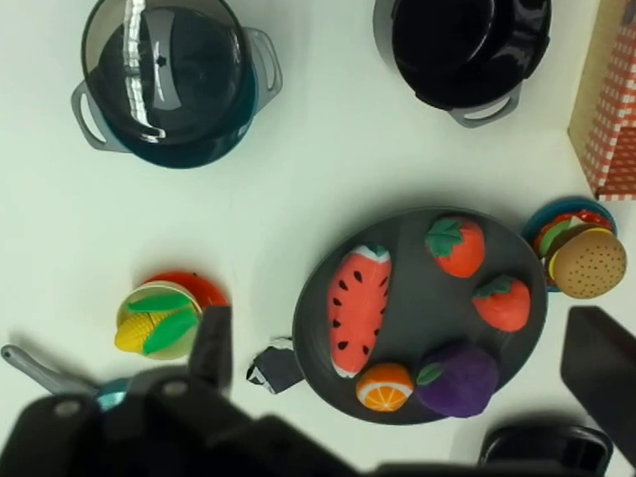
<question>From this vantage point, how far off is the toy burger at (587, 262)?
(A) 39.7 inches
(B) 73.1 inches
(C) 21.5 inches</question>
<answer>C</answer>
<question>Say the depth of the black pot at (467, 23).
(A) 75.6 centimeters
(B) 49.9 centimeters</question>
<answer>B</answer>
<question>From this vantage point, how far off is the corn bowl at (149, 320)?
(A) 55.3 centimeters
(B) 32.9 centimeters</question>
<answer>A</answer>
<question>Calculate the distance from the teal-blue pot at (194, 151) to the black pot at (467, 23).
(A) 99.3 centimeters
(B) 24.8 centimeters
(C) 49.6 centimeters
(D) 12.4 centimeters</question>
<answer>B</answer>
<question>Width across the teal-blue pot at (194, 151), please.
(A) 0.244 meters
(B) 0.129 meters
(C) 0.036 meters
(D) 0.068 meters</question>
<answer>B</answer>
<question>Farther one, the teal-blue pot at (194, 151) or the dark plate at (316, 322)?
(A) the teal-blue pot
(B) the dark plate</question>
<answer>B</answer>
